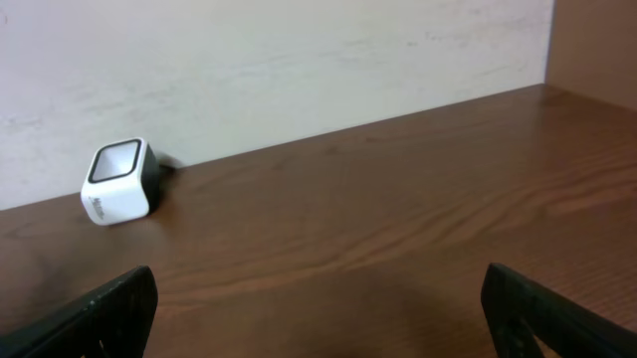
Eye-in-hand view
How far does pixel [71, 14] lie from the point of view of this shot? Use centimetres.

about 45.7 cm

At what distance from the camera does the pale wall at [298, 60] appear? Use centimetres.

about 52.9 cm

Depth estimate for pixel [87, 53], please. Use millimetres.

about 484 mm

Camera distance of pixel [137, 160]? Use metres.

about 0.470 m

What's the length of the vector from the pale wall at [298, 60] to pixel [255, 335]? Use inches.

about 16.4 in

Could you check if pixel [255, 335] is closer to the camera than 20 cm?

no

